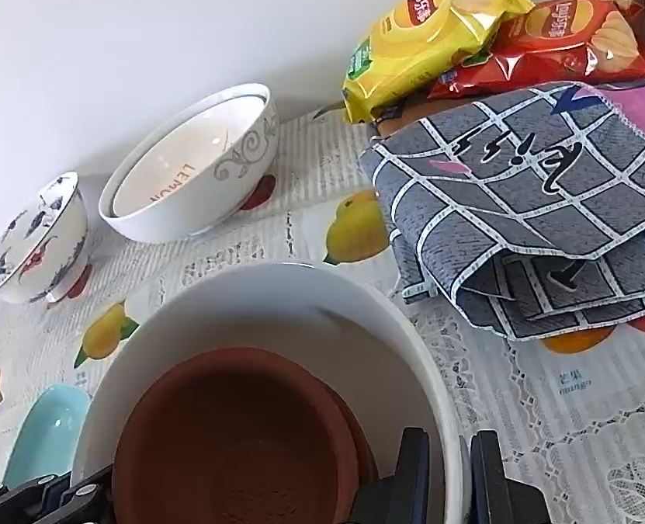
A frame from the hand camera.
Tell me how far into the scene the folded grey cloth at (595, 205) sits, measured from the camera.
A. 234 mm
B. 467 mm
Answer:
A
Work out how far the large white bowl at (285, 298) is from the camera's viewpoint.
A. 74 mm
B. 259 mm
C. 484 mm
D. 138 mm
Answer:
D
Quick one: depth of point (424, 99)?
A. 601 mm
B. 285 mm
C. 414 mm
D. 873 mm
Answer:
C
